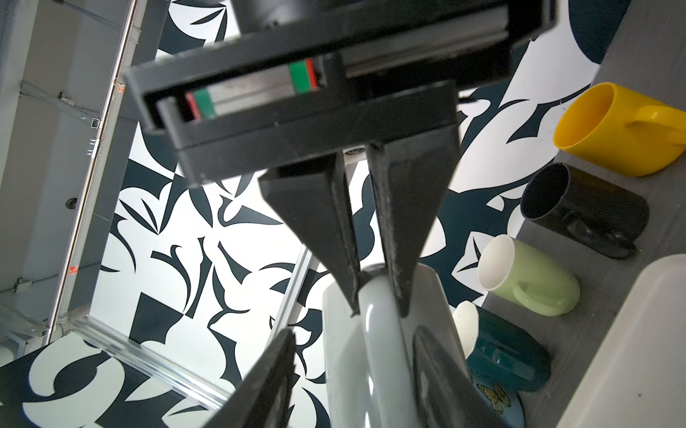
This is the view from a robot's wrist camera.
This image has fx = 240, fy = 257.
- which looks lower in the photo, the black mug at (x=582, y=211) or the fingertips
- the fingertips
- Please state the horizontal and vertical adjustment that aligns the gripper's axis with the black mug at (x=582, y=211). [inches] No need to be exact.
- right 11 in, down 2 in
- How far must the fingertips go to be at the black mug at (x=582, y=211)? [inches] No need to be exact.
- approx. 13 in
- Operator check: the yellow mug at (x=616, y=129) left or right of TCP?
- right
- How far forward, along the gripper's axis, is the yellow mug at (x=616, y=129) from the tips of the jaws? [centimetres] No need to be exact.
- approx. 21 cm
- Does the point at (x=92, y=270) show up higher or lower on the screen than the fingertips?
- higher
